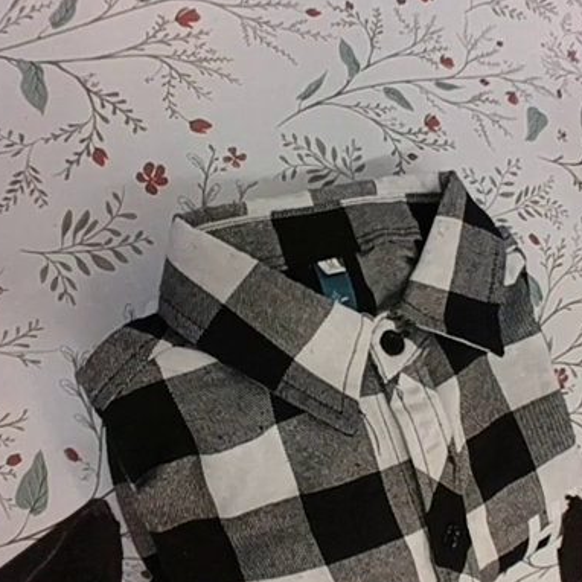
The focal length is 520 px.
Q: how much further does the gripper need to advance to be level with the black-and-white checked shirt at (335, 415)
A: Counting only the direction the gripper points, the black-and-white checked shirt at (335, 415) is ahead of the jaw tips by 0.102 m.
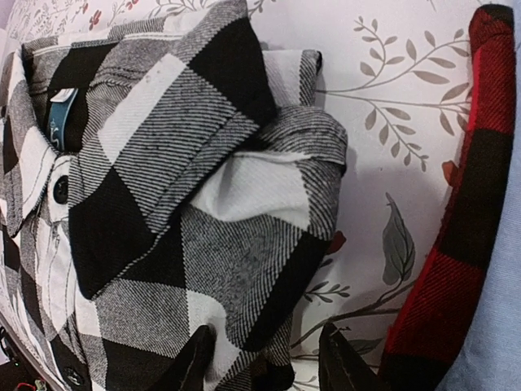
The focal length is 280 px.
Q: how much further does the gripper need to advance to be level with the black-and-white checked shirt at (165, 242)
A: Counting only the direction the gripper points, the black-and-white checked shirt at (165, 242) is ahead of the jaw tips by 0.005 m.
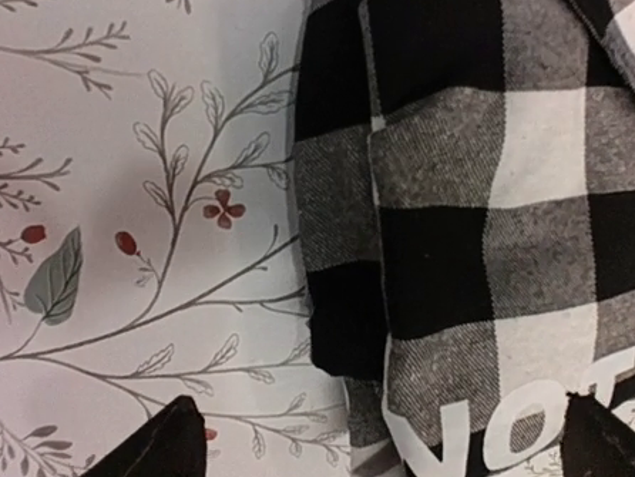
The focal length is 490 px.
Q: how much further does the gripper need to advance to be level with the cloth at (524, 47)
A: Counting only the direction the gripper points, the cloth at (524, 47) is ahead of the jaw tips by 0.066 m.
